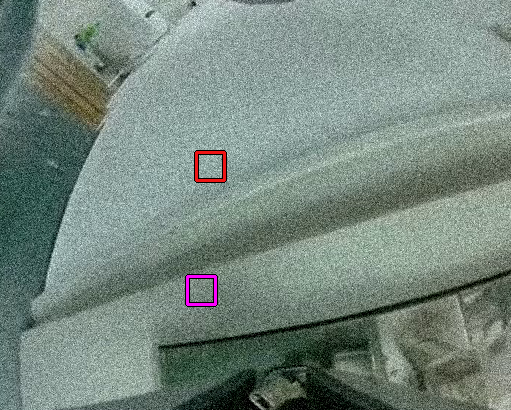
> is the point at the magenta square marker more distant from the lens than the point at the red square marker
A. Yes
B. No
B
